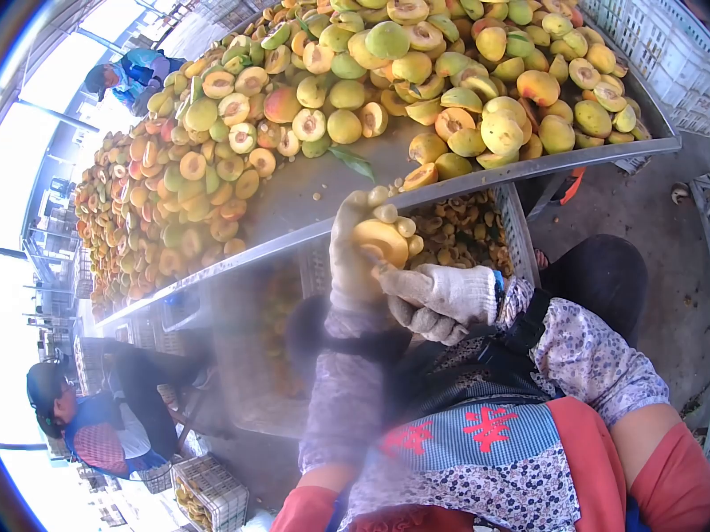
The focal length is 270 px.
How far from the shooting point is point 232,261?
44.1 centimetres

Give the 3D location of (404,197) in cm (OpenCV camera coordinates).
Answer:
(6.2, -8.6, 33.3)

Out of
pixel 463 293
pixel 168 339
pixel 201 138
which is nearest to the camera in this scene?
pixel 463 293

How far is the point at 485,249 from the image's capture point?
60.5 cm

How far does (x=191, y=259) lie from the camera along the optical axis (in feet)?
1.671

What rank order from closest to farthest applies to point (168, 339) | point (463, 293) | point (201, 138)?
point (463, 293)
point (201, 138)
point (168, 339)

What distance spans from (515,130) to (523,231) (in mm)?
226

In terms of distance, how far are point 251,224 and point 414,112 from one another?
35.5 cm

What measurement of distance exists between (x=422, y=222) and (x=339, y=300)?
0.394 metres

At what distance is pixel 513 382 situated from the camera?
27.9 centimetres

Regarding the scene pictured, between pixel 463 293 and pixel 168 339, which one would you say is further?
pixel 168 339

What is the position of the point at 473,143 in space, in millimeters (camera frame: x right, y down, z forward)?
(150, -159, 303)

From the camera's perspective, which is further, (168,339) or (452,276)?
(168,339)

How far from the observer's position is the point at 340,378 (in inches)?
11.63

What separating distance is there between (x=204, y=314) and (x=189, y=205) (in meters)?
0.521

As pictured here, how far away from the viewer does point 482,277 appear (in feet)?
0.842

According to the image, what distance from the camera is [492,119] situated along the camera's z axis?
0.258m

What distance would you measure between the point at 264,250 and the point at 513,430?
0.403m

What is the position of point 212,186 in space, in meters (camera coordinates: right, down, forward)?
(-0.287, -0.159, 0.477)

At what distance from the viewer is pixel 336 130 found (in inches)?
15.62

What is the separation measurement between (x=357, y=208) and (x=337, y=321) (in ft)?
0.420

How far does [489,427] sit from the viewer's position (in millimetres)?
185
